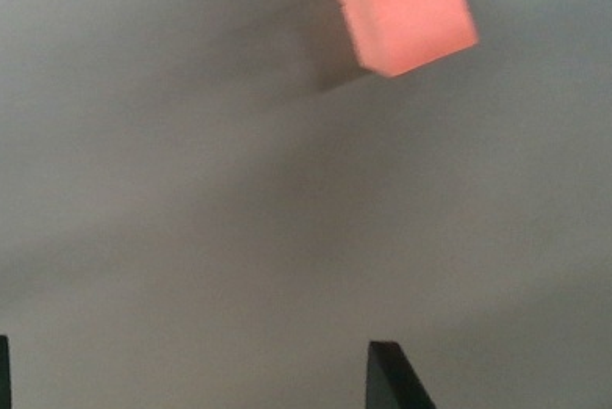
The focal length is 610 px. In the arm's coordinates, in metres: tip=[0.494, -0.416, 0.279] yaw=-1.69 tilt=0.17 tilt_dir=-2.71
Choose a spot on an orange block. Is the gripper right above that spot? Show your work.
Orange block: pixel (407, 19)
Going straight down, the gripper lands at: (177, 141)
Error right in the image: about 0.145 m
Error up in the image: about 0.085 m
Image right, in the arm's axes = (cos(yaw), sin(yaw)) = (cos(-1.69), sin(-1.69)) = (-0.119, -0.993)
Image up, in the arm's axes = (-sin(yaw), cos(yaw)) = (0.993, -0.119)
Move = error right * image right + error up * image up = 0.145 * (-0.119, -0.993) + 0.085 * (0.993, -0.119) = (0.067, -0.154) m
Target = tip + move = (0.494, -0.416) + (0.067, -0.154) = (0.561, -0.570) m
Distance to move = sqrt(0.067^2 + (-0.154)^2) = 0.168 m
Lined up (within 0.02 m)? 0.168 >= 0.02, so no
